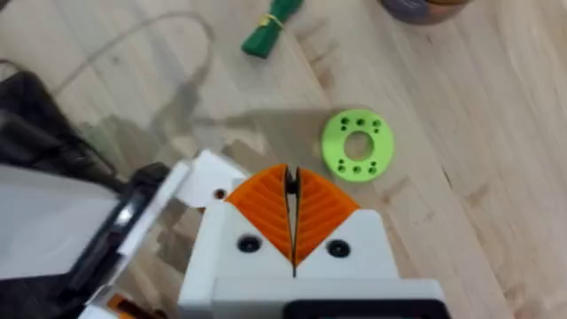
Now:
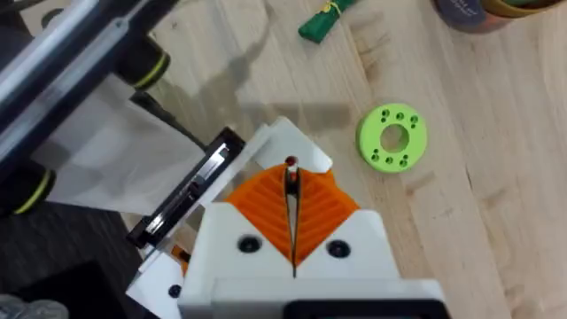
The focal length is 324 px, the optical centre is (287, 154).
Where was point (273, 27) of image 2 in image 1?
[216, 48]
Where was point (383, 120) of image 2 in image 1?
[343, 129]
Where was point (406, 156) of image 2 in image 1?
[374, 163]
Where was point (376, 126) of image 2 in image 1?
[338, 135]
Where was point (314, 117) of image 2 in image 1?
[271, 134]
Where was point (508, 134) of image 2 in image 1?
[482, 125]
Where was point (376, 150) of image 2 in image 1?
[341, 160]
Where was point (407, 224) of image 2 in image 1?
[388, 233]
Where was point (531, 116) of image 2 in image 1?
[503, 103]
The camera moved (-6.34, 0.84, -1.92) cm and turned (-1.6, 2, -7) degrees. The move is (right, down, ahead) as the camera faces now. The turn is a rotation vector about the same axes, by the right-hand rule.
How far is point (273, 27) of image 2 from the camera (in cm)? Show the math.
Same point in image 1: (216, 48)
Lens distortion: small
Without the rotation = (216, 48) rotated by (1.6, -2, 7) degrees = (218, 28)
Parallax in x = 218 − 273 = -55 px
Pixels from centre = 218 − 287 = -69 px
Depth = (focal length × move right − pixels from centre × move ahead) / parallax = (324 × (-6.34) − (-69) × (-1.92)) / (-55) = (-2054.16 − 132.48) / (-55) = -2186.64 / (-55) = 39.8 cm
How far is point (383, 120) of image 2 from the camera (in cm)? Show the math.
Same point in image 1: (343, 129)
Lens distortion: small
Without the rotation = (343, 129) rotated by (1.6, -2, 7) degrees = (335, 126)
Parallax in x = 335 − 383 = -48 px
Pixels from centre = 335 − 287 = 48 px
Depth = (focal length × move right − pixels from centre × move ahead) / parallax = (324 × (-6.34) − 48 × (-1.92)) / (-48) = (-2054.16 − (-92.16)) / (-48) = -1962 / (-48) = 40.9 cm
